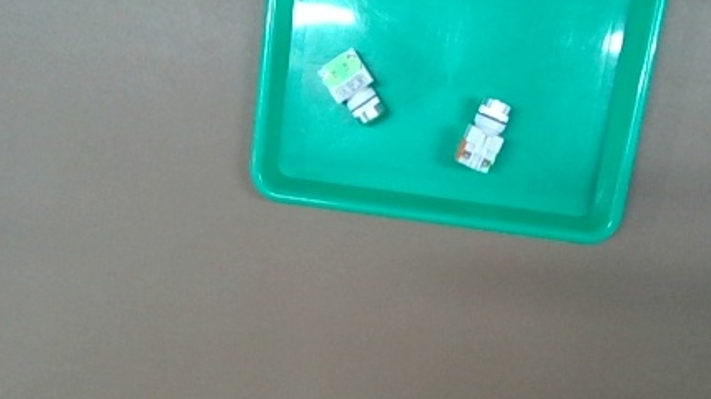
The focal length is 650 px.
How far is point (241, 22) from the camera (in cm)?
57.8
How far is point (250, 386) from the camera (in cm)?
65.1
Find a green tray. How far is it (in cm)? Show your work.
Pixel: (459, 17)
Edges: (262, 51), (643, 101)
Apparent span = √((643 - 262)² + (101 - 51)²) = 384 px
Real span ≈ 33.3 cm
Distance = focal length · real span / apparent span = 650 · 33.3 / 384 = 56.4 cm
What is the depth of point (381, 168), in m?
0.60
